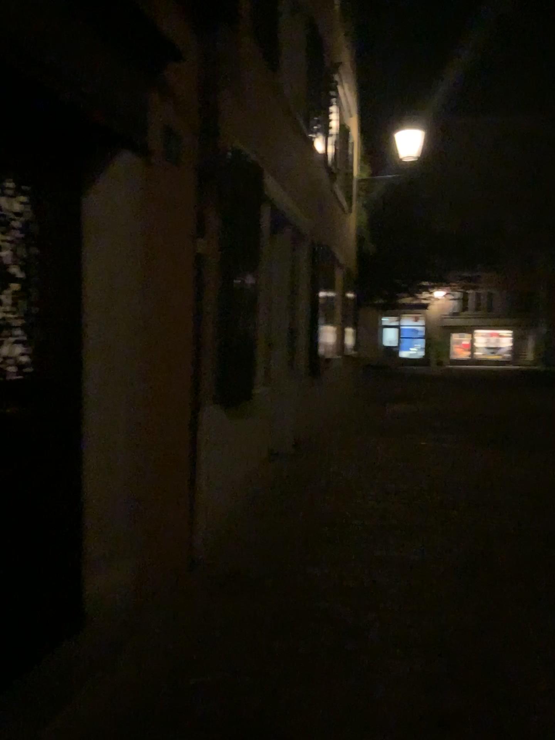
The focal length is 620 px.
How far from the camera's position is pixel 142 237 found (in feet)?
8.59

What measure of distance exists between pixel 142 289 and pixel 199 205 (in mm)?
756

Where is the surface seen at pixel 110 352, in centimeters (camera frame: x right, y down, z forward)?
(-70, -4, 259)

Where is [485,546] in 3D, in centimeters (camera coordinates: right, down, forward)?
(128, 112, 376)

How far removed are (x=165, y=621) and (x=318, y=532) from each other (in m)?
1.45

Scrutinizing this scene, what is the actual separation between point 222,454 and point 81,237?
1.69m

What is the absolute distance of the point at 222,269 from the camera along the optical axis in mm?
3471

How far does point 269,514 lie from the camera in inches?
167

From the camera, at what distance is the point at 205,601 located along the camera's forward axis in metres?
2.94

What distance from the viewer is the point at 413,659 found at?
98.8 inches

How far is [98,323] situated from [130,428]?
0.46 metres

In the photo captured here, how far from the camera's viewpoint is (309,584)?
318cm

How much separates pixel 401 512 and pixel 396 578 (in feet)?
3.73

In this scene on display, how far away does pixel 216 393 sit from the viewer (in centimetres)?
350

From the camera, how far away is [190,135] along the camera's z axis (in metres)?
3.06

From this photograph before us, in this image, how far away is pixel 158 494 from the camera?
2789 mm

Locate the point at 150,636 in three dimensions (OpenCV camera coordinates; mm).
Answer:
(-527, 1146, 2582)
